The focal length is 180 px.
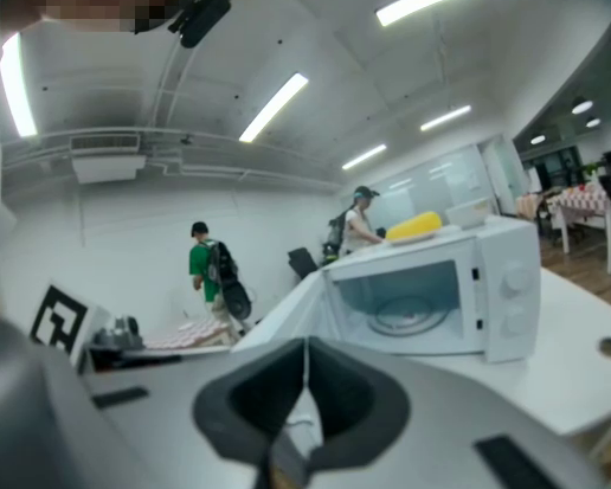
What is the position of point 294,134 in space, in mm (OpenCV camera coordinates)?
(-265, -2603, 3847)

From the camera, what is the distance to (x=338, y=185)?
18.540ft

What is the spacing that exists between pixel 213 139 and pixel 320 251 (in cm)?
351.6

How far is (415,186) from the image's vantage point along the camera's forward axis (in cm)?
437.3

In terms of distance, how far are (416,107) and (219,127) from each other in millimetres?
4475

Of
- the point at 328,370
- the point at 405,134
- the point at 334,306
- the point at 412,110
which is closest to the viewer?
the point at 328,370

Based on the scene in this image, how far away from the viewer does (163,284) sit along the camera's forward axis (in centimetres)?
216.7

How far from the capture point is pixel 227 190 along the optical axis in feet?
10.981

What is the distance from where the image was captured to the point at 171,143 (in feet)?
7.219

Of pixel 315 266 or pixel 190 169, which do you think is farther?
pixel 315 266

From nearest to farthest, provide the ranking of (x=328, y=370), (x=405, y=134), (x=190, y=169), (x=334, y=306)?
(x=328, y=370) < (x=334, y=306) < (x=190, y=169) < (x=405, y=134)

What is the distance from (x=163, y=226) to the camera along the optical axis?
2372 mm

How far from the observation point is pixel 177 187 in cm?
264.8

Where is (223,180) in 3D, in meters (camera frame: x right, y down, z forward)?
(-1.656, -1.301, 3.318)

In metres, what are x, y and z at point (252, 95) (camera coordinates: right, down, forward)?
(-0.843, -2.412, 2.347)

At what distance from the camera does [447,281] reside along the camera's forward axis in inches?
17.72

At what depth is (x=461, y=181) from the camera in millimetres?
3550

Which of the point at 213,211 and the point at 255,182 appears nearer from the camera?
the point at 213,211

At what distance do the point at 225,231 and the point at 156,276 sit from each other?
54.35 inches

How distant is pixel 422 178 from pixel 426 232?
16.929 feet

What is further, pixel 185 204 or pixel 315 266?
pixel 315 266

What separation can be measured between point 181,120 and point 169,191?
119.3cm

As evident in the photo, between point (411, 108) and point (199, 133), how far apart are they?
456.6 cm
